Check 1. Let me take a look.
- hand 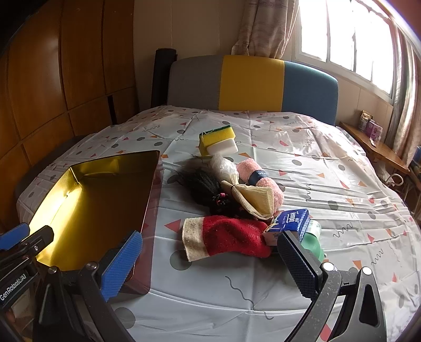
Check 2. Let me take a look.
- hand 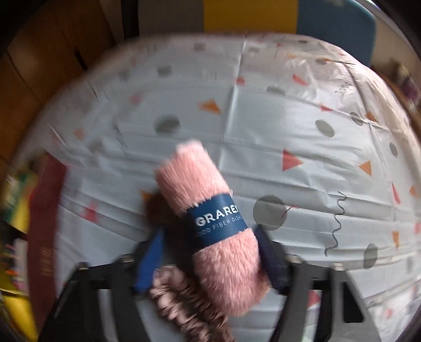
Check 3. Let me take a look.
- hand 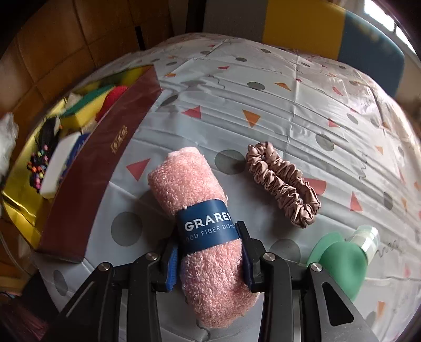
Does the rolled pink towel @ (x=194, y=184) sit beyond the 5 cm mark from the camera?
Yes

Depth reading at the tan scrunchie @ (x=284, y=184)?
12.2 cm

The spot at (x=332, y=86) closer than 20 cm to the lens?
No

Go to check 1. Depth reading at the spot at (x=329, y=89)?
63.8 cm

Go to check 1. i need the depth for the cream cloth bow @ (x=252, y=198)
22.3 cm

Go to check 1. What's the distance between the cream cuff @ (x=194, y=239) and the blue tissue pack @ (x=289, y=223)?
13.0 cm

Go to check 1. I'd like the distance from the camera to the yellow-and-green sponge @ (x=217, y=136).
31.1 cm

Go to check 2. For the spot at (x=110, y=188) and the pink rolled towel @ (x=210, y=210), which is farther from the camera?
The spot at (x=110, y=188)

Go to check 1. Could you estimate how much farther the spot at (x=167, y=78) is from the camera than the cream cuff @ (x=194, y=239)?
76.8 cm

